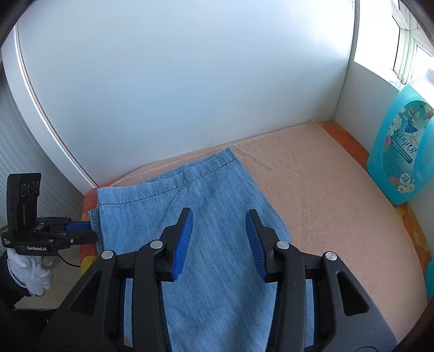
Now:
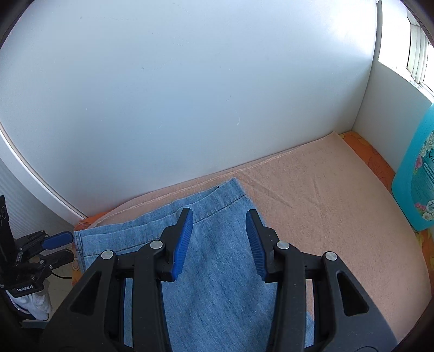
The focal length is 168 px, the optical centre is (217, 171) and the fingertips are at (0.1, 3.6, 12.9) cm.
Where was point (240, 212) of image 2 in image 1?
[233, 170]
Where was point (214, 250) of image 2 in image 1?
[214, 196]
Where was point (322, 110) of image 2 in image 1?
[301, 101]
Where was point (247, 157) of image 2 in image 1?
[238, 135]
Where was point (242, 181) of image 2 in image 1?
[234, 151]
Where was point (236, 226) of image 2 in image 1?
[230, 179]
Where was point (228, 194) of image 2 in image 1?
[224, 158]
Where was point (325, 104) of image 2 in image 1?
[303, 96]
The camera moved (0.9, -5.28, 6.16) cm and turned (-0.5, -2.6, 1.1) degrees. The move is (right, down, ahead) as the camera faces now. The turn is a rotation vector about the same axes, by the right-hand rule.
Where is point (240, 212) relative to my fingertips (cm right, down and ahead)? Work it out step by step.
Same point in image 1: (233, 170)
Lens distortion: small
Without the rotation = (233, 170) rotated by (0.5, 2.6, -1.1) degrees = (241, 168)
Disparity in y = 168 − 212 = -44 px
Pixels from centre = 168 − 171 = -3 px
Depth = (focal length × move down − pixels from centre × move ahead) / disparity = (168 × (-5.28) − (-3) × 6.16) / (-44) = (-887.04 − (-18.48)) / (-44) = -868.56 / (-44) = 19.7 cm
Right of the camera = (x − centre x) × depth / focal length = (240 − 217) × 19.7 / 168 = 2.7 cm
Down from the camera = (y − centre y) × depth / focal length = (212 − 171) × 19.7 / 168 = 4.8 cm
From the fingertips = (right, down, depth) − fingertips = (2.7, 4.8, 19.7) − (0.1, 3.6, 12.9) = (2.6, 1.2, 6.8) cm
Between the fingers? no
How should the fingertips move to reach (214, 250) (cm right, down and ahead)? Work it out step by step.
Same point in image 1: (214, 196)
Lens distortion: too large to triangulate
Depth ≈ 16.9 cm
Right of the camera ≈ -0.3 cm
Down from the camera ≈ 8.7 cm
From the fingertips = (right, down, depth) − fingertips = (-0.3, 8.7, 16.9) − (0.1, 3.6, 12.9) = (-0.4, 5.1, 4.0) cm
Between the fingers? no
